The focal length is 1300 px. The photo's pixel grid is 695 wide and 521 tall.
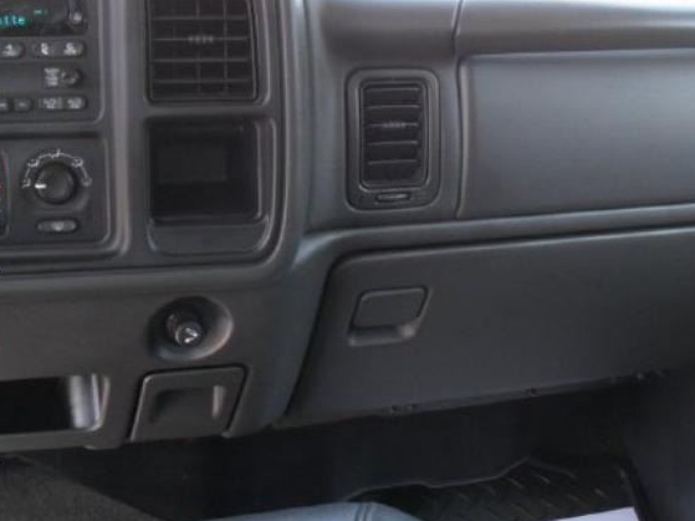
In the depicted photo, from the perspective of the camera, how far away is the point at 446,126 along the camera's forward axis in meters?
1.88

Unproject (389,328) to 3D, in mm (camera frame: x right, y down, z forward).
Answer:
(67, 109, 2059)

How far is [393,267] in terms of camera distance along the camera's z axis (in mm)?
1949

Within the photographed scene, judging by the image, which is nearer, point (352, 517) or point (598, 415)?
point (352, 517)

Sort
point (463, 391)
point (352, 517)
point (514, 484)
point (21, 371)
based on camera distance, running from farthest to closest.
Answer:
point (514, 484) > point (463, 391) > point (21, 371) > point (352, 517)

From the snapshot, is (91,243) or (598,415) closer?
(91,243)

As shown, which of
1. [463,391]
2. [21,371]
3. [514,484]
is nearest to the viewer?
[21,371]

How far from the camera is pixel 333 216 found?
72.3 inches

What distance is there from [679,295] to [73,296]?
1.05m

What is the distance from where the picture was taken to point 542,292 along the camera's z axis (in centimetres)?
209

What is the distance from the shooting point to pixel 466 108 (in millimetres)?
1892

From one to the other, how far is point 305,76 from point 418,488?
1131 millimetres

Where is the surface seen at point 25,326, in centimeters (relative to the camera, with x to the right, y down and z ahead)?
(-43, 9, 173)

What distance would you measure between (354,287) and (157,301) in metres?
0.33

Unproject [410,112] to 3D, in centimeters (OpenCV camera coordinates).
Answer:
(9, -21, 186)

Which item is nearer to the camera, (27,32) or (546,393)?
(27,32)

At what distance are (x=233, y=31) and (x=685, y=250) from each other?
2.89 feet

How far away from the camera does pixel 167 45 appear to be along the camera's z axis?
1674mm

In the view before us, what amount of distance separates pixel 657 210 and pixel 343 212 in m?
0.55

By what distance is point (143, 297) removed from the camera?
1.75 m

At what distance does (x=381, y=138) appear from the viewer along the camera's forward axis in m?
1.85

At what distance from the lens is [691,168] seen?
6.76 ft

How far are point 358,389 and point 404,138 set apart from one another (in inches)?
17.9
